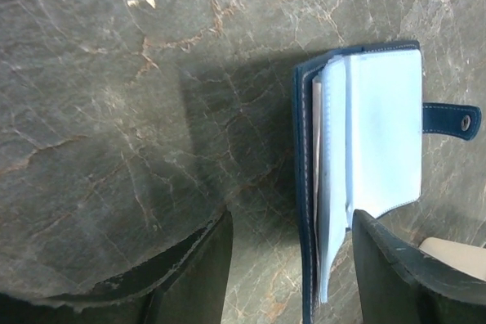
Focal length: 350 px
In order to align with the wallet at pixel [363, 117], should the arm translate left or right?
Right, I think.
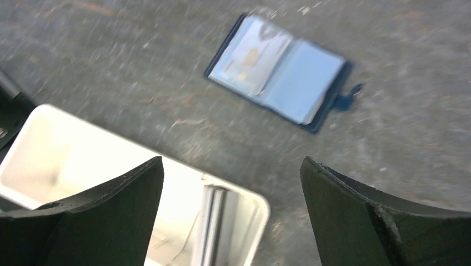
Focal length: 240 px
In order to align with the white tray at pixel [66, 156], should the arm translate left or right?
Left, I think.
